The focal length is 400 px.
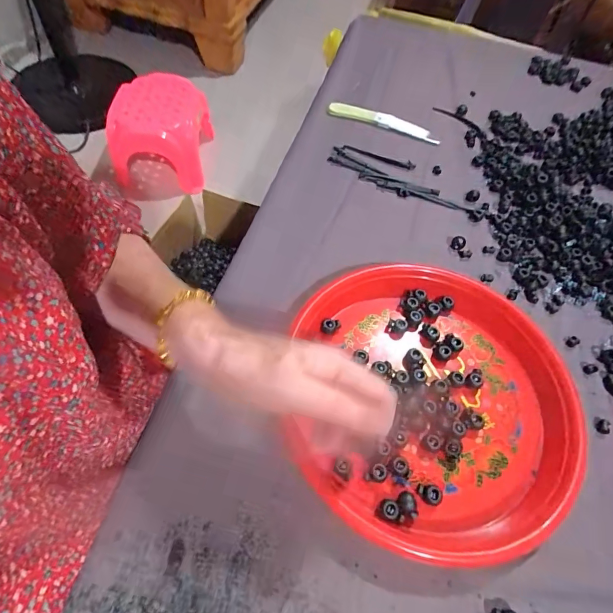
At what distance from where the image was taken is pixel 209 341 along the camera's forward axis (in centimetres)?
25.4

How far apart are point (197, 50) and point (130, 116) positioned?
691 mm

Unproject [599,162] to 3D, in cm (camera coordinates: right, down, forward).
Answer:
(41.7, -20.5, 56.9)

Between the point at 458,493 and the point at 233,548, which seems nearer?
the point at 233,548

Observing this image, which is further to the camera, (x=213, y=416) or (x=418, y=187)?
(x=418, y=187)

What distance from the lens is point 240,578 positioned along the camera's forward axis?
0.279m

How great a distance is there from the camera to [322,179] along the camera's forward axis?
1.733ft

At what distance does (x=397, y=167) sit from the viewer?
539 mm

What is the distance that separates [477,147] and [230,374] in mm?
524

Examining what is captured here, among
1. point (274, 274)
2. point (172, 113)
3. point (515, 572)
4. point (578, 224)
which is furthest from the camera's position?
point (172, 113)

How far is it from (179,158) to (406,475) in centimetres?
105.3

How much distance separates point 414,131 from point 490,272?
10.23 inches

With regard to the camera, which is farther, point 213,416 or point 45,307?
point 213,416

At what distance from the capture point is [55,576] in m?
0.248

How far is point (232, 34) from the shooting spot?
1.441m

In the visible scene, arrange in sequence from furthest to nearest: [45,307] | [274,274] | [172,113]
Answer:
[172,113] > [274,274] > [45,307]

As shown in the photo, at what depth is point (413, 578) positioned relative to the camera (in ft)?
0.945

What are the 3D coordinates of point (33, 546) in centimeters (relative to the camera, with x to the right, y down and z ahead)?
(-16.5, 14.4, 24.1)

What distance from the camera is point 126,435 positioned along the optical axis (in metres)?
0.290

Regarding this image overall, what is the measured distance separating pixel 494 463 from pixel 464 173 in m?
0.388

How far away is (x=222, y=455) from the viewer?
1.049 feet

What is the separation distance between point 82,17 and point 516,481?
6.862 feet

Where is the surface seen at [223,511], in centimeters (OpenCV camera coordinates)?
(-6.3, 15.5, 30.3)
